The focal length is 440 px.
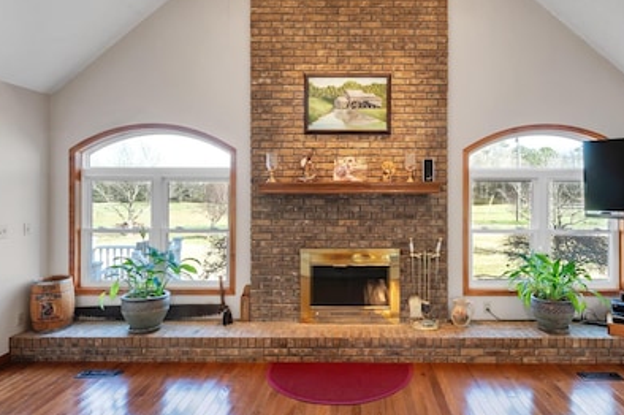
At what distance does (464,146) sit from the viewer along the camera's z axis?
14.1ft

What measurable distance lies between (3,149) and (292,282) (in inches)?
115

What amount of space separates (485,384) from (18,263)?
435 cm

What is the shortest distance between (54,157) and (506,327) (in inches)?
192

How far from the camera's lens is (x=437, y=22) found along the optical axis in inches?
167

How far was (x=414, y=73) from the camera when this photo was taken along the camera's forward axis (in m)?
4.30

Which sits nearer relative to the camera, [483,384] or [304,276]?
[483,384]

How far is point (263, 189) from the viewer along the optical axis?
4283 millimetres

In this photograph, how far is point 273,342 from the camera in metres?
4.12

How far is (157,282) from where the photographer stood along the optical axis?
4.47 metres

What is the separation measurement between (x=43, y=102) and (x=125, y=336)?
8.30ft

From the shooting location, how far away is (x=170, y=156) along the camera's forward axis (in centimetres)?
475

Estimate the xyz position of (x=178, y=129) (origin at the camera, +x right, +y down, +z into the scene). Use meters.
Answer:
(-1.35, -0.82, 4.61)

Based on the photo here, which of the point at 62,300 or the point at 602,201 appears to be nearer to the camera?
the point at 602,201

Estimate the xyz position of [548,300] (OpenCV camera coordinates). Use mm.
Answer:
(2210, 856, 3909)

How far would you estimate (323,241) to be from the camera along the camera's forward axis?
449 cm

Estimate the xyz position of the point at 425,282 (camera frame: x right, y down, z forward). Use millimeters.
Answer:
(1171, 757, 4403)

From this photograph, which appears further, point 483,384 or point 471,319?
point 471,319

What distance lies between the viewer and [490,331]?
13.3ft

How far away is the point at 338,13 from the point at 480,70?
5.15 feet

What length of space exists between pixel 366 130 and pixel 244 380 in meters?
2.53
